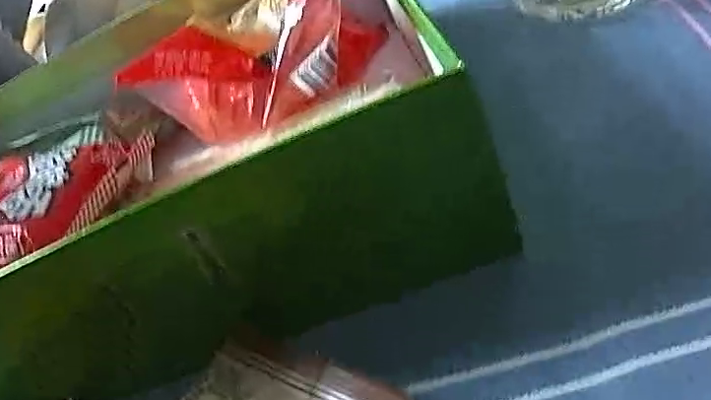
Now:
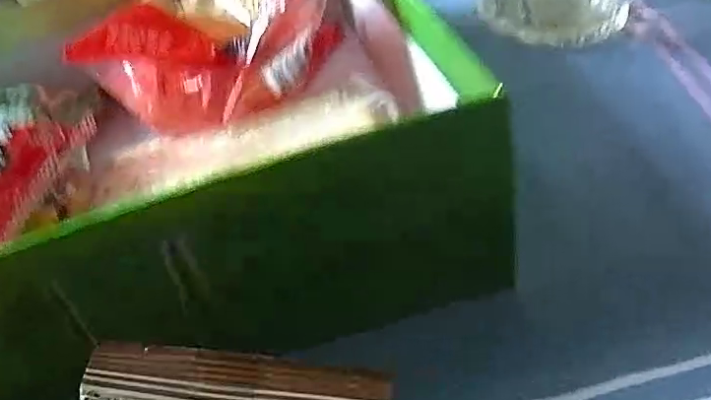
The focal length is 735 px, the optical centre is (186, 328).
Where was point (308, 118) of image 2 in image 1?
hidden
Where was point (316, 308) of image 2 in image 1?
[335, 282]
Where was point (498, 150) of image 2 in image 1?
[472, 123]
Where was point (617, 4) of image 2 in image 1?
out of view
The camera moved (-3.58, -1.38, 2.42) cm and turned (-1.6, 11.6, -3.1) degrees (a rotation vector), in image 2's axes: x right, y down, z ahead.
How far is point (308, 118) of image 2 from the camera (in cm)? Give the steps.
In image 1: hidden, so can't triangulate
Depth ≈ 24.3 cm
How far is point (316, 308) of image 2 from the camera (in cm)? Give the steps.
In image 1: (335, 282)
Lens distortion: small
With the camera's turn undone = (335, 282) rotated by (1.6, -11.6, 3.1) degrees = (187, 266)
Shift in x = 187 - 316 = -129 px
Pixels from centre = 187 - 186 = 1 px
Depth = (focal length × move right - pixels from centre × move ahead) / shift = (735 × (-3.58) - 1 × 2.42) / (-129) = (-2631.3 - 2.42) / (-129) = -2633.72 / (-129) = 20.4 cm
